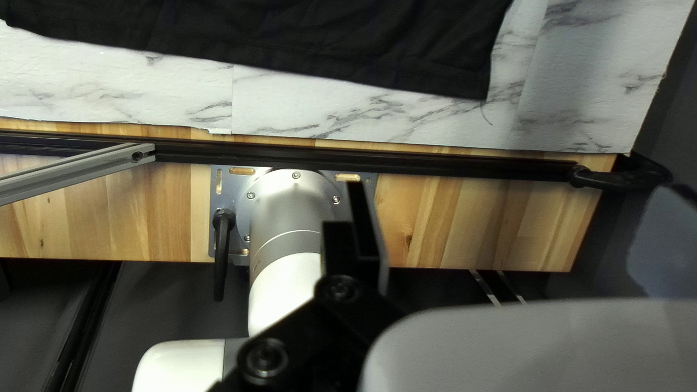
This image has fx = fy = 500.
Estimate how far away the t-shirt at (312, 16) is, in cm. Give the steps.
Real span ~ 47.2 cm
Edge pixels: (0, 16), (503, 16)
Span in pixels = 503 - 0 = 503 px
Distance = focal length * real span / span in pixels = 500 * 47.2 / 503 = 46.9 cm
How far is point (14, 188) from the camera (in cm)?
41.3
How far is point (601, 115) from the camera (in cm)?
55.2
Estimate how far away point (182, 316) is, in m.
0.578
